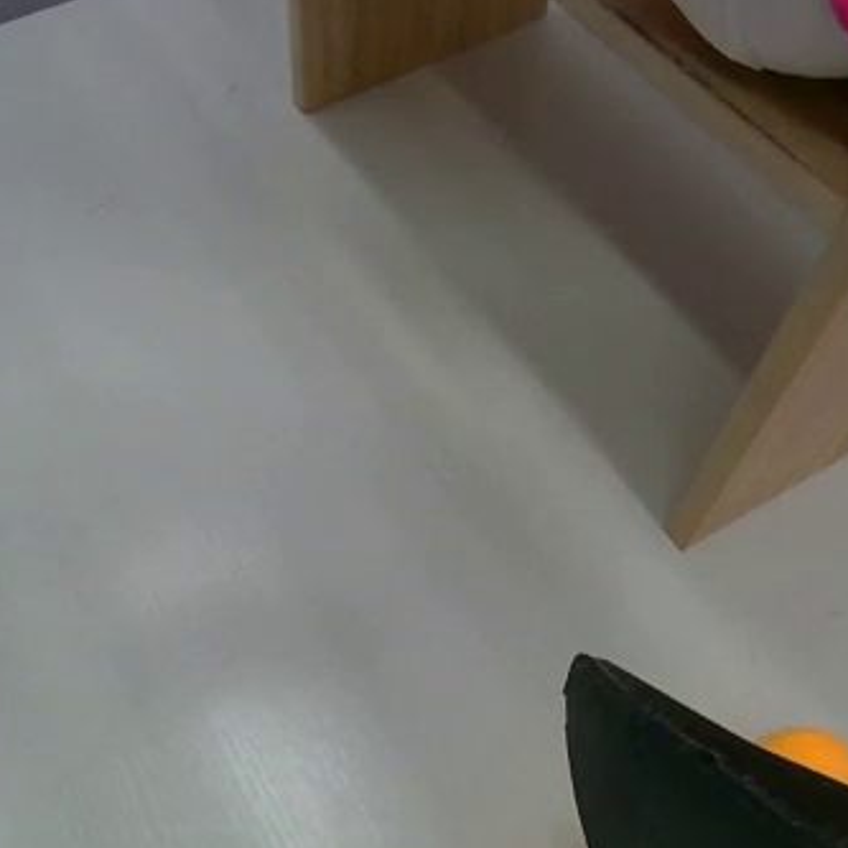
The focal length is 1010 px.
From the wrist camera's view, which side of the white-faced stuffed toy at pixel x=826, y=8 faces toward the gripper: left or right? Left.
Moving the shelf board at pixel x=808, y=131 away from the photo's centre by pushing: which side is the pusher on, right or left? Left.
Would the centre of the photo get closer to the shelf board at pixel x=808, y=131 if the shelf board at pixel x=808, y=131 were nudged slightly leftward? Yes.
